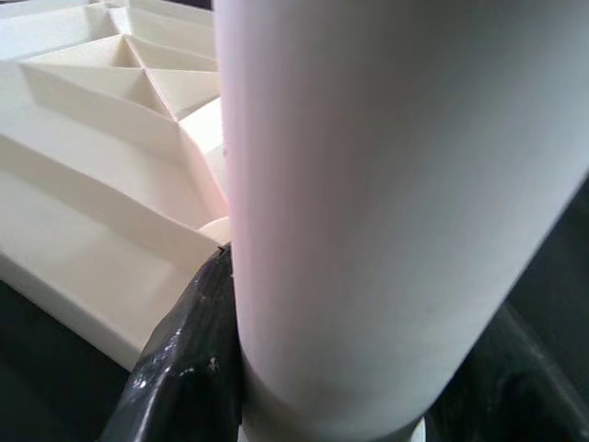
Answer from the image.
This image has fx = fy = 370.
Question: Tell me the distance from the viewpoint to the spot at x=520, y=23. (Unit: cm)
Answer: The camera is 3.9 centimeters from the spot at x=520, y=23.

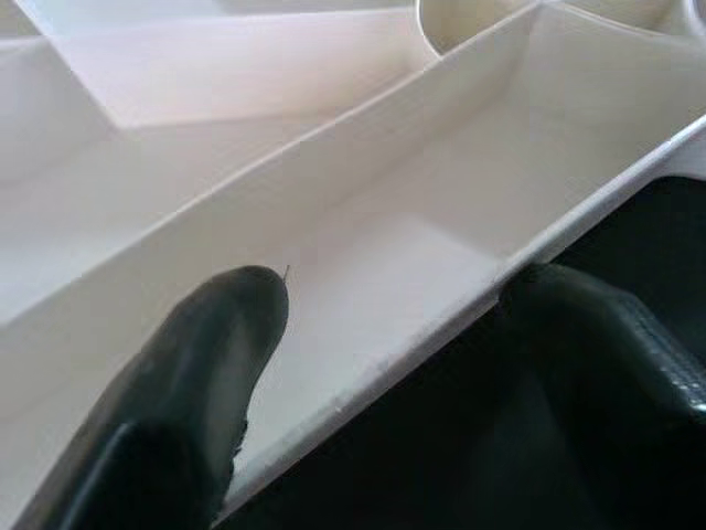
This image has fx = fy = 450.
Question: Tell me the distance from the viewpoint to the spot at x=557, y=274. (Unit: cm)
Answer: The camera is 7.5 centimeters from the spot at x=557, y=274.

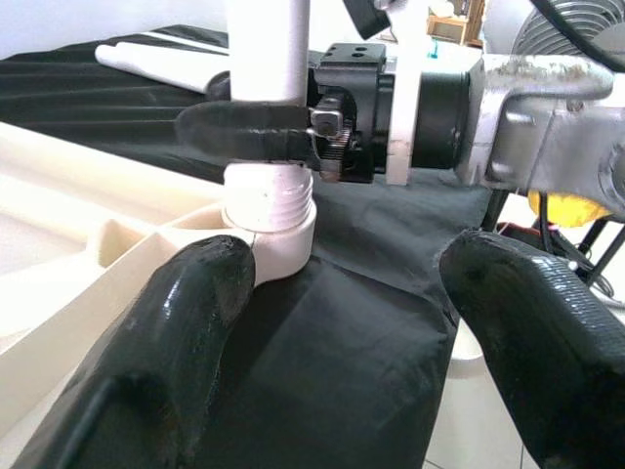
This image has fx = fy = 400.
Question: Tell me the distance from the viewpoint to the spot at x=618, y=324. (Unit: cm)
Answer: The camera is 6.0 centimeters from the spot at x=618, y=324.

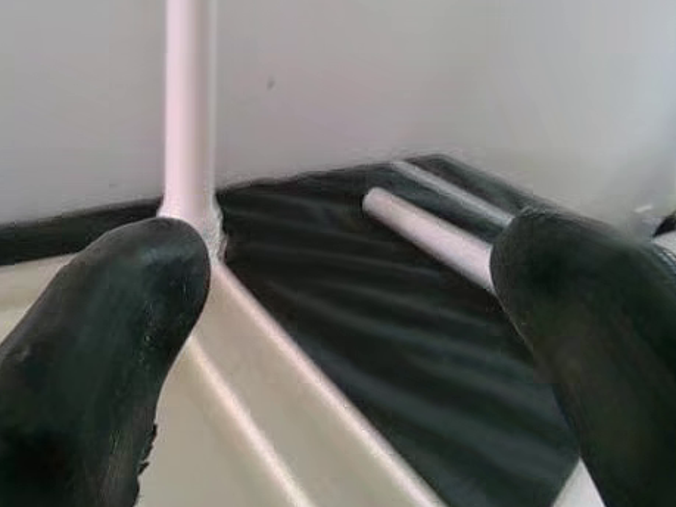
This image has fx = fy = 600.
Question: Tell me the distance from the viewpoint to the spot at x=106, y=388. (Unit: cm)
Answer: The camera is 6.3 centimeters from the spot at x=106, y=388.

